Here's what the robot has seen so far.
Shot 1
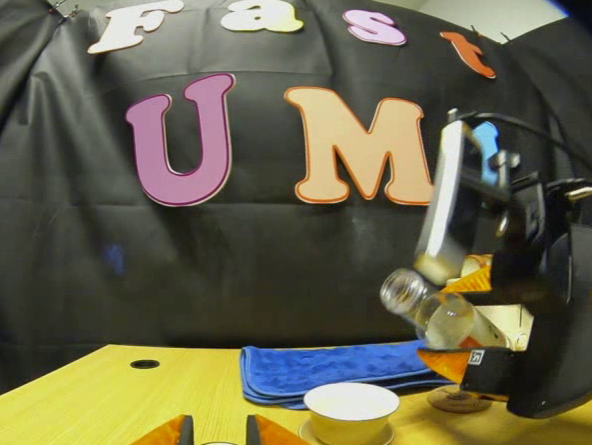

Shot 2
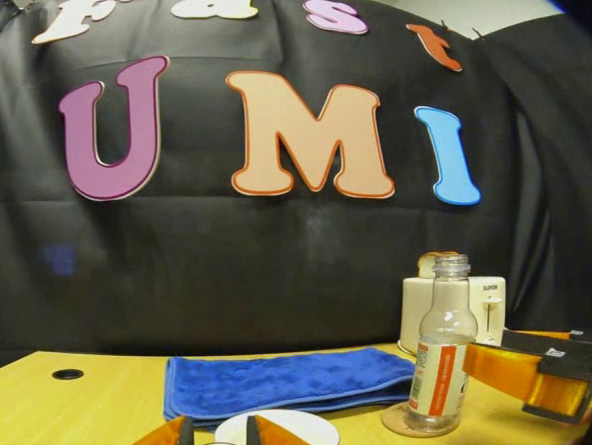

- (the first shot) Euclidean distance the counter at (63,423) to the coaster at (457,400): 46 cm
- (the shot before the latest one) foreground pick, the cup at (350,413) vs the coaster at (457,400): the cup
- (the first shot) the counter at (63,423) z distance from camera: 20 cm
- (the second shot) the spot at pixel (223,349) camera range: 54 cm
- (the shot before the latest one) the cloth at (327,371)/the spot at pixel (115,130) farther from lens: the spot at pixel (115,130)
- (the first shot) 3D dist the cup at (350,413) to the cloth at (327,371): 20 cm
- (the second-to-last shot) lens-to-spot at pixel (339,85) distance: 75 cm
